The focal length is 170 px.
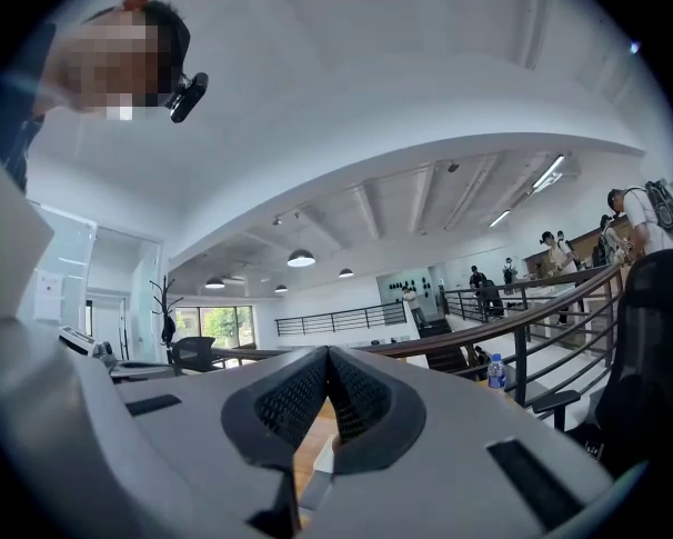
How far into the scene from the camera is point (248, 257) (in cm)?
541.6

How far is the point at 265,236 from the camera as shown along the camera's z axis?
4528mm

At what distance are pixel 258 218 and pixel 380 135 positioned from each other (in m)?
1.261

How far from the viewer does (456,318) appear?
13.862 ft

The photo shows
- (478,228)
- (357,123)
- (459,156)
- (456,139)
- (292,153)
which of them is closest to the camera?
(456,139)

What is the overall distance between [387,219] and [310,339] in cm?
554.4

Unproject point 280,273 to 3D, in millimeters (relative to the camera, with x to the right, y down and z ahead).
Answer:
(-2346, 191, 6762)

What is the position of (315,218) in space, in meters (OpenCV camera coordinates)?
(-0.546, -1.368, 4.321)

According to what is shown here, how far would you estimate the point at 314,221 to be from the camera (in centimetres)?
430.0

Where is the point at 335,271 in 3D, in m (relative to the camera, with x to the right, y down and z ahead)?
(-0.021, 0.086, 6.457)

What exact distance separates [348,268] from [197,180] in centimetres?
527.9

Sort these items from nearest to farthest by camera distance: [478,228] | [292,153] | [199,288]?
1. [292,153]
2. [199,288]
3. [478,228]

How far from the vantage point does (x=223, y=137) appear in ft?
5.210

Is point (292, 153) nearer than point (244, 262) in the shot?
Yes

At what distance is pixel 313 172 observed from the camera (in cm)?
114.3

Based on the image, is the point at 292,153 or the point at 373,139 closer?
the point at 373,139

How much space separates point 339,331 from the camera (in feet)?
21.150

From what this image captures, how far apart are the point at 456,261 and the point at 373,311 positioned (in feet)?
11.683

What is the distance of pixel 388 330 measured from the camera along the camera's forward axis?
5.698 m

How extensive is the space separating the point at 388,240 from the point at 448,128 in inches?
205.39

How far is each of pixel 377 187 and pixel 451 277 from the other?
13.660 ft

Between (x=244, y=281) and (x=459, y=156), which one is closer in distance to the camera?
(x=459, y=156)

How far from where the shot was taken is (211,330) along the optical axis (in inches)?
205.18
